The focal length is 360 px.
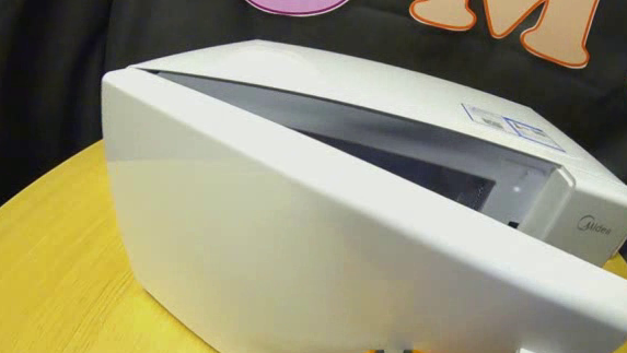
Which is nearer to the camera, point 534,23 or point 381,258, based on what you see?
point 381,258

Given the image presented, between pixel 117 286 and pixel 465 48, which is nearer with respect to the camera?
pixel 117 286

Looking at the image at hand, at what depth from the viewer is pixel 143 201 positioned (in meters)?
0.216

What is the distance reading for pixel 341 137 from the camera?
21.8cm

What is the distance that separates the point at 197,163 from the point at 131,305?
0.831 ft

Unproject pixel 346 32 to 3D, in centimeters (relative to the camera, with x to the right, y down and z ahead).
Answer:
(4.4, -29.2, 57.4)

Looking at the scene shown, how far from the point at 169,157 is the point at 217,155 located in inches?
1.70

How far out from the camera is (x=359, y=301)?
134 mm

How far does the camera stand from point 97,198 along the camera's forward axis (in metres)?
0.458

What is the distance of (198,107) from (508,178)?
0.193 metres

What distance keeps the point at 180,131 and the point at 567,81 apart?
62.2cm

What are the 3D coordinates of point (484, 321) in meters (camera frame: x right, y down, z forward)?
(0.060, 0.060, 0.105)

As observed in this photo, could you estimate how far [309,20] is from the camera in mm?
585

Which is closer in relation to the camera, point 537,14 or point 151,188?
point 151,188

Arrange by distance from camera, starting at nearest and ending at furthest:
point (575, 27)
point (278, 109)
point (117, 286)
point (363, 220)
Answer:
1. point (363, 220)
2. point (278, 109)
3. point (117, 286)
4. point (575, 27)

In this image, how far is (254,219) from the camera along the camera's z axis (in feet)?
0.494

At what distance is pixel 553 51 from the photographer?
46.6cm

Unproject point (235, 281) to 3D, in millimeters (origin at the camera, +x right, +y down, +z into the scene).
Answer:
(-45, 64, 184)

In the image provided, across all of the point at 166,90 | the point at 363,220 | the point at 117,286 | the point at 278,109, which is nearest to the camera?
the point at 363,220

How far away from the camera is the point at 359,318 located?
139 mm

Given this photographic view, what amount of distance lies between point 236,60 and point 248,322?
22.3cm

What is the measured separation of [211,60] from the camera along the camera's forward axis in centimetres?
26.1

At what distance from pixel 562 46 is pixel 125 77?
0.627 metres
